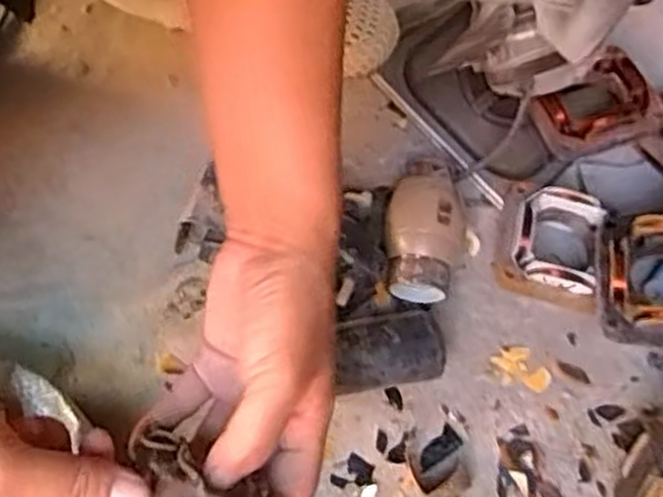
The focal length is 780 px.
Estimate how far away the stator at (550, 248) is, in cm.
55.2
